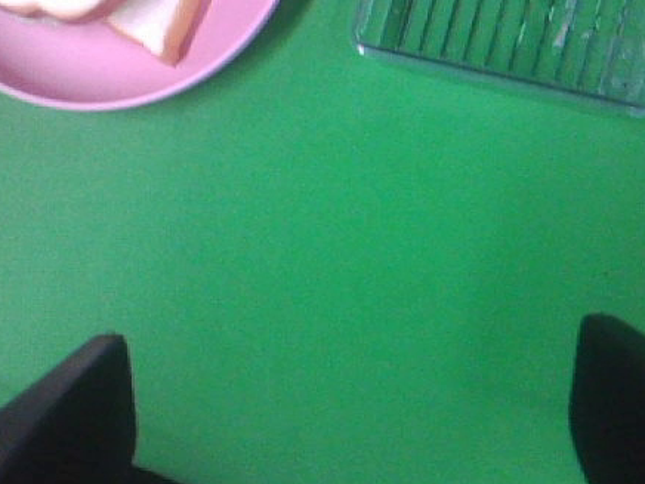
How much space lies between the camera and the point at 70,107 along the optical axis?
35.3 cm

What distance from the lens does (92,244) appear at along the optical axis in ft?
1.263

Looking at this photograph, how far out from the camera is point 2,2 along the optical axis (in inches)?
13.28

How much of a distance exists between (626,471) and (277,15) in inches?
12.22

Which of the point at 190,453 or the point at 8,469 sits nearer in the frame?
the point at 8,469

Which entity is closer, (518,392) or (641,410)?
(641,410)

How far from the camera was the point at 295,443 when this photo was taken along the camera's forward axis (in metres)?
0.367

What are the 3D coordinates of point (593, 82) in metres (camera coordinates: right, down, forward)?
(0.128, -0.075, 0.342)

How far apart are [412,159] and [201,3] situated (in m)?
0.131

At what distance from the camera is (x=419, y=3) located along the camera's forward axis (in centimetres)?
35.7

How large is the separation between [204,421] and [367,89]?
182 millimetres

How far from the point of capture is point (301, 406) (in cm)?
36.7

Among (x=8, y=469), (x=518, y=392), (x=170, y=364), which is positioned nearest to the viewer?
(x=8, y=469)

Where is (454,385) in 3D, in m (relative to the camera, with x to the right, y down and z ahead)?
(0.063, 0.067, 0.355)

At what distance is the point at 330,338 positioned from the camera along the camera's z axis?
36.5 centimetres

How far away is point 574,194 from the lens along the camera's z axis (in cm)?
34.6

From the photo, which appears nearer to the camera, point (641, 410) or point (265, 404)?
point (641, 410)

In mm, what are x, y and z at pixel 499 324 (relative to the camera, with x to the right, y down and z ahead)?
(84, 39, 352)

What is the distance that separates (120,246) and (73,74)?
9.0cm

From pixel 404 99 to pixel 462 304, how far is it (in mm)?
103

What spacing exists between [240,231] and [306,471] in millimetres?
120

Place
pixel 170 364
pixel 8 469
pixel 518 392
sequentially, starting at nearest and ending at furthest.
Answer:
pixel 8 469 < pixel 518 392 < pixel 170 364

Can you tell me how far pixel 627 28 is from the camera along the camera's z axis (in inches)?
13.39
